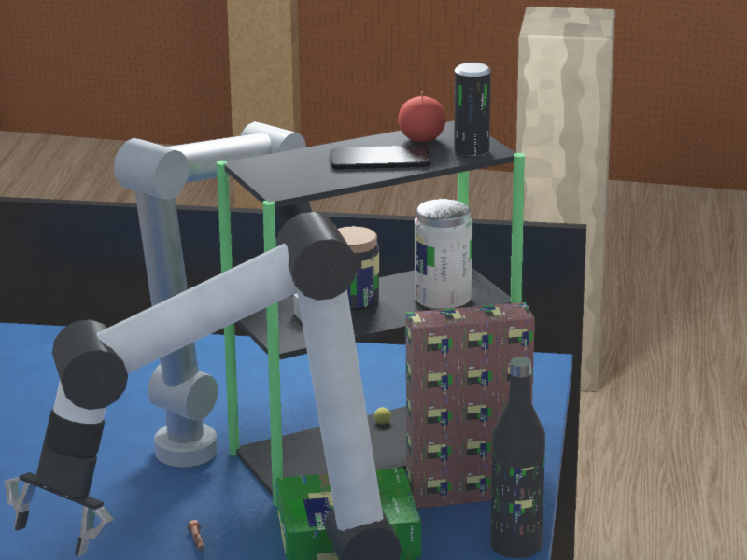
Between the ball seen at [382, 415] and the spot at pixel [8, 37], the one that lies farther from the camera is the spot at pixel [8, 37].
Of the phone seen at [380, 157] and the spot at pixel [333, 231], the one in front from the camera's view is the spot at pixel [333, 231].
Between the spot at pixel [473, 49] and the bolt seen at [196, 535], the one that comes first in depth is the bolt seen at [196, 535].
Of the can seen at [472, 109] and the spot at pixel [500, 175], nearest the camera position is the can seen at [472, 109].
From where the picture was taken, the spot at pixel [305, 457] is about 320 centimeters away.
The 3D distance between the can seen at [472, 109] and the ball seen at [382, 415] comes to 56 centimeters.
